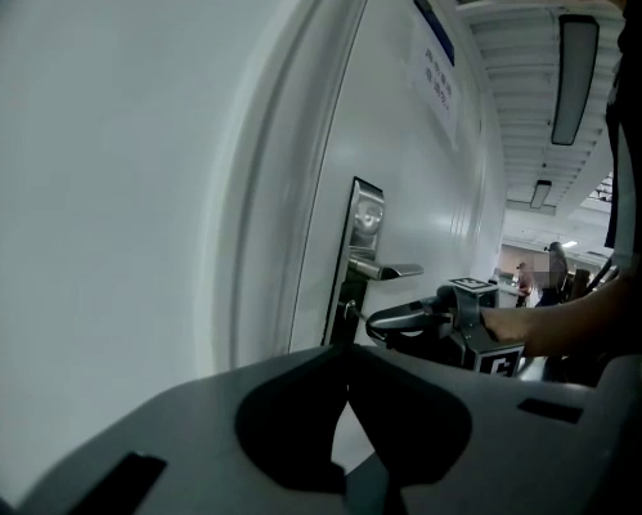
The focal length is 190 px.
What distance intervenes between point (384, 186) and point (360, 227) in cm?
9.8

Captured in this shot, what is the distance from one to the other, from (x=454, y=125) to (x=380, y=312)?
2.148 ft

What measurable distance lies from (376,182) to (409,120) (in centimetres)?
18.0

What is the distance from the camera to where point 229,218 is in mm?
153

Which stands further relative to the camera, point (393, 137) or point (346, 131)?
point (393, 137)

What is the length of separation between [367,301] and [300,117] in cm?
30.7

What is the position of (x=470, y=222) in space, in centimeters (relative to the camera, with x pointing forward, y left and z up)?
(74.1, -69.0, 16.4)

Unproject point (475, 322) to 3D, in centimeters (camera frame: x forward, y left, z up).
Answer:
(18.4, -18.2, -8.0)

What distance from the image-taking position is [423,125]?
1.161 feet

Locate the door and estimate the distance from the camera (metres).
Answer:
(411, 201), 0.376 metres

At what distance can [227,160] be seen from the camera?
0.144 m

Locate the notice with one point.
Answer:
[432, 66]

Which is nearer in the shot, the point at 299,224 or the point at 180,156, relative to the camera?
the point at 180,156

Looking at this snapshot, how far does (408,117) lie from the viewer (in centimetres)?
31.5

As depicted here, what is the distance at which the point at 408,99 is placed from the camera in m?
0.303

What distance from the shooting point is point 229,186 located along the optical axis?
148 millimetres

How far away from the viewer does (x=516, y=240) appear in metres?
3.095

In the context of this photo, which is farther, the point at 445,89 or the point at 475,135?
the point at 475,135

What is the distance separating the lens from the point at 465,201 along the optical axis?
63.6 centimetres
